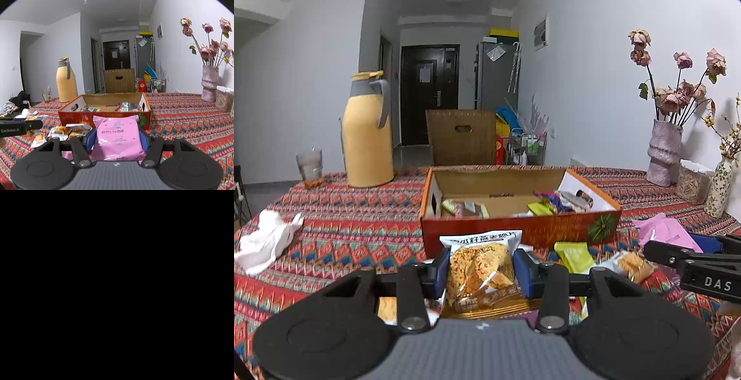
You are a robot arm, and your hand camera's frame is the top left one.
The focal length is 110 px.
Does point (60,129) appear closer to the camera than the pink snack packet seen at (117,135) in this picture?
No
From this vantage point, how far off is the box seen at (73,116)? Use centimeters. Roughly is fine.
35cm
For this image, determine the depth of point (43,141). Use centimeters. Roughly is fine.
27cm
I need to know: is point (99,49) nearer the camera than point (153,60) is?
No
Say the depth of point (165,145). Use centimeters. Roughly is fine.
9cm
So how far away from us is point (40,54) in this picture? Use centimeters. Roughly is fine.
258cm
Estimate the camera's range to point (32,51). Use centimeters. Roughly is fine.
256cm
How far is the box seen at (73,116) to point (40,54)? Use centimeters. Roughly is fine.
365cm
